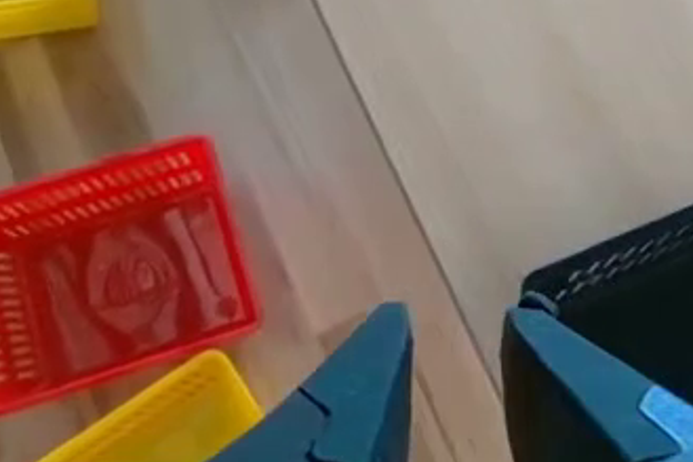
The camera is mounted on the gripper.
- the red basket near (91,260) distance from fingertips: 356 millimetres
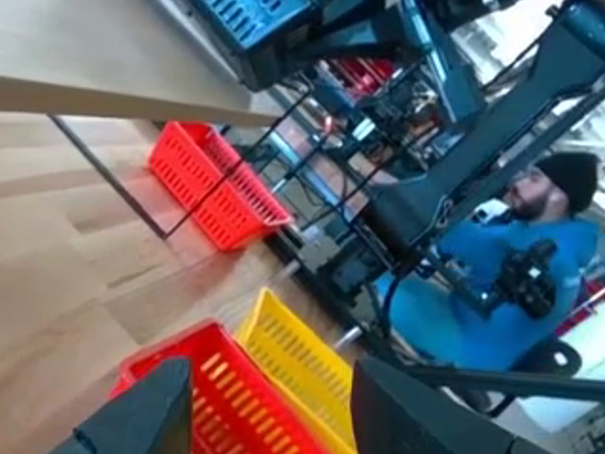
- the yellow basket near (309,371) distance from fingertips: 385 millimetres
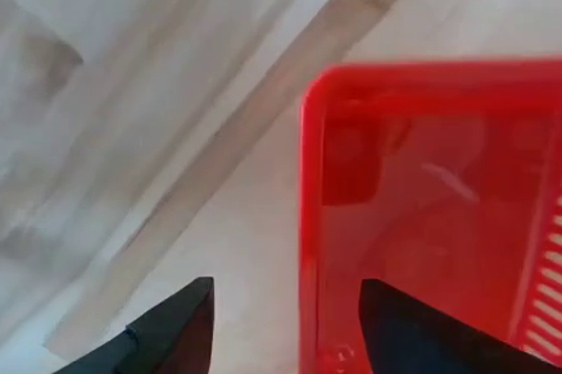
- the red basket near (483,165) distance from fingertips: 90 millimetres
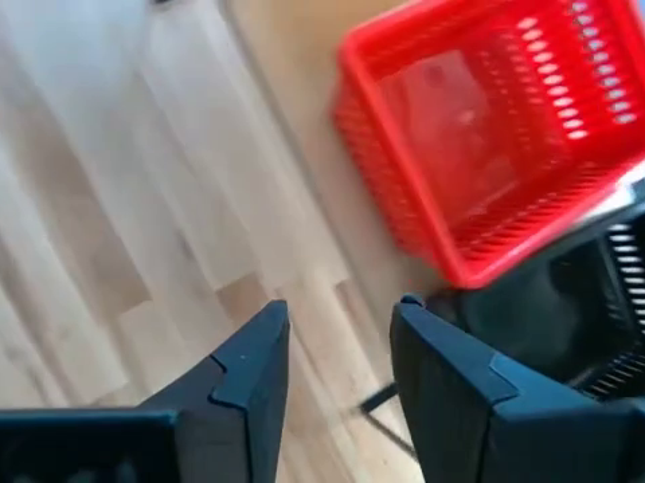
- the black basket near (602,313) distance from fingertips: 434 millimetres
